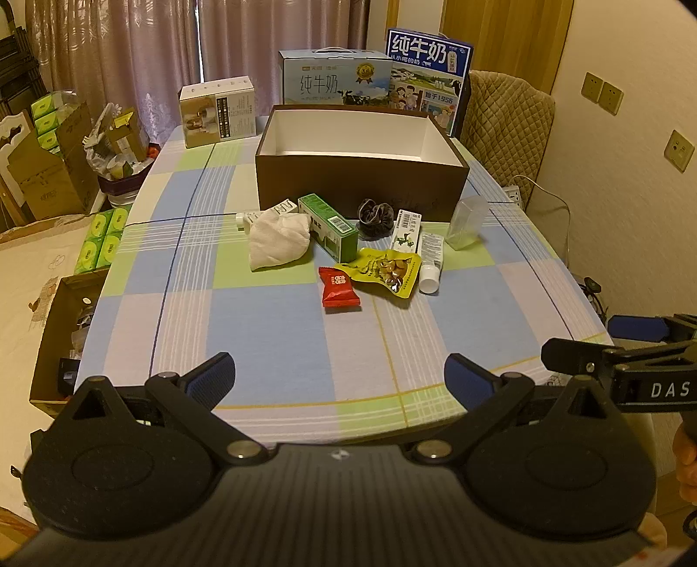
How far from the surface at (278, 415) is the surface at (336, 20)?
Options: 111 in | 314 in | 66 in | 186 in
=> 66 in
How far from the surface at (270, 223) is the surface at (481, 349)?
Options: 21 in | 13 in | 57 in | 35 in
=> 13 in
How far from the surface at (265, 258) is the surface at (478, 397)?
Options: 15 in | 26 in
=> 15 in
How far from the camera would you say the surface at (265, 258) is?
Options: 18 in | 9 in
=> 18 in
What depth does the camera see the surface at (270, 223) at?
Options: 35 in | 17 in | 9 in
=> 17 in
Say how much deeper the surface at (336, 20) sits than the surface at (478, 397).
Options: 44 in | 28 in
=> 44 in
